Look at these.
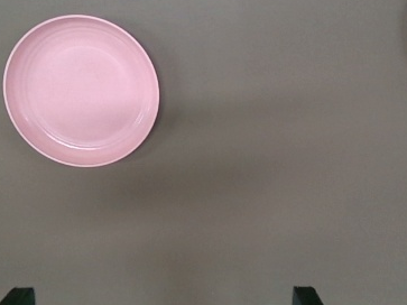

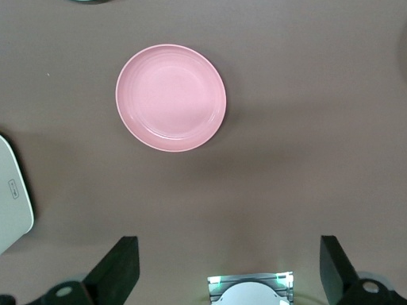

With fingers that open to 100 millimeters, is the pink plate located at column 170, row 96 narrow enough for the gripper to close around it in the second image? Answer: no
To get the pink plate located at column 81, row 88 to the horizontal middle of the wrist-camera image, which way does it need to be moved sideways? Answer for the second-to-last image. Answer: right
